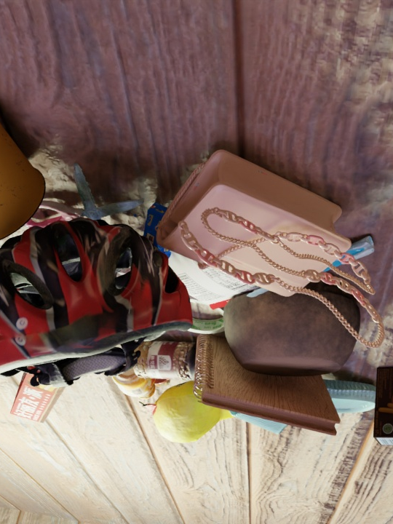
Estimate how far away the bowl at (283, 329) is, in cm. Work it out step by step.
Edges: (224, 326), (360, 326)
Real span ≈ 16.1 cm
Span in pixels = 360 − 224 = 136 px
Focal length ≈ 670 px
Depth = focal length × real span / span in pixels = 670 × 16.1 / 136 = 79.3 cm
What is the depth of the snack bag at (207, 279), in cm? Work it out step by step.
Edges: (167, 253), (258, 288)
Real span ≈ 10.8 cm
Span in pixels = √((258 − 167)² + (288 − 253)²) = 97 px
Depth = focal length × real span / span in pixels = 670 × 10.8 / 97 = 74.6 cm
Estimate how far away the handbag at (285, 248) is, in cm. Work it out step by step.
Edges: (161, 221), (385, 331)
Real span ≈ 22.2 cm
Span in pixels = √((385 − 161)² + (331 − 221)²) = 250 px
Depth = focal length × real span / span in pixels = 670 × 22.2 / 250 = 59.5 cm
